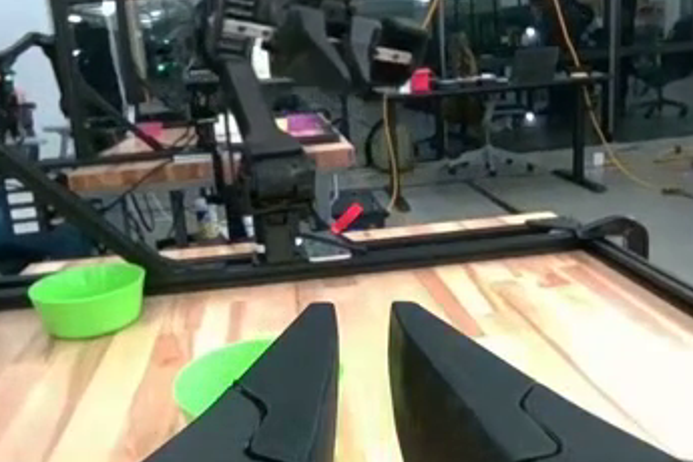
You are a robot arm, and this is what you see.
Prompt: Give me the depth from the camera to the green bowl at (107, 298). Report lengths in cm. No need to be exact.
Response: approx. 65 cm

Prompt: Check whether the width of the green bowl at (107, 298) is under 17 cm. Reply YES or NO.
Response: YES

